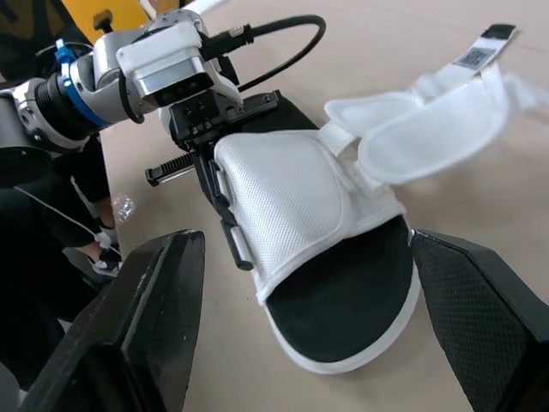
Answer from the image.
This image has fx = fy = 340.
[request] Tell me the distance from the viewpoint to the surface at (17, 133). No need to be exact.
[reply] It's 295 mm away.
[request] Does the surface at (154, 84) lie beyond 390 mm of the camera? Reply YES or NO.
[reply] NO
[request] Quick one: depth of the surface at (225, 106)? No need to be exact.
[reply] 237 mm from the camera.
